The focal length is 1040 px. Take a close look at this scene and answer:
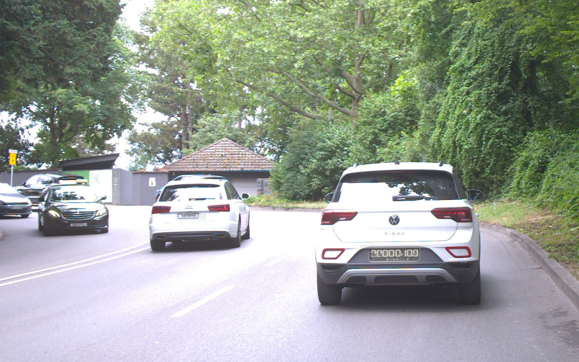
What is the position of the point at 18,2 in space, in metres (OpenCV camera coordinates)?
(-5.46, -3.56, 20.94)

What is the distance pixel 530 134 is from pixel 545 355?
21.6m

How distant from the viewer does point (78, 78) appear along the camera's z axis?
27.5 metres

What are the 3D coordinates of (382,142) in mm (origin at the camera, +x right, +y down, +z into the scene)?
(3592, -1479, 40011)

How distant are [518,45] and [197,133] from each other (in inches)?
1824

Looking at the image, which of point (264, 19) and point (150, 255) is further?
point (264, 19)

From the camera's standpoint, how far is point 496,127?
2924cm

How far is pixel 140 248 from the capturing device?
894 inches

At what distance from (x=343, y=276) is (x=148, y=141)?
63.9 m

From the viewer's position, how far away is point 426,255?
393 inches

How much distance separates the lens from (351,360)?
8280 millimetres

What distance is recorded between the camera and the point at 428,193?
1037cm

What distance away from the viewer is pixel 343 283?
10.2m

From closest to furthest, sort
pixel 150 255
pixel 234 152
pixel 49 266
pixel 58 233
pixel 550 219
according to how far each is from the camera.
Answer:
1. pixel 49 266
2. pixel 150 255
3. pixel 550 219
4. pixel 58 233
5. pixel 234 152

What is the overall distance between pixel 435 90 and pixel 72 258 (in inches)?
645

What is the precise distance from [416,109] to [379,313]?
92.2 ft

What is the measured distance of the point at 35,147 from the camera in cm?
6682

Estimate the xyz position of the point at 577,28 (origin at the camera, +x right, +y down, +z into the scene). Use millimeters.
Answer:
(7032, -3696, 25342)

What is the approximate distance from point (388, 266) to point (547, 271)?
16.9 ft

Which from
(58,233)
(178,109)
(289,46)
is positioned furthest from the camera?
(178,109)

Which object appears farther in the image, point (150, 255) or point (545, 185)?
point (545, 185)

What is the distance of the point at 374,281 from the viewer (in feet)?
33.5

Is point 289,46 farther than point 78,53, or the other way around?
point 289,46
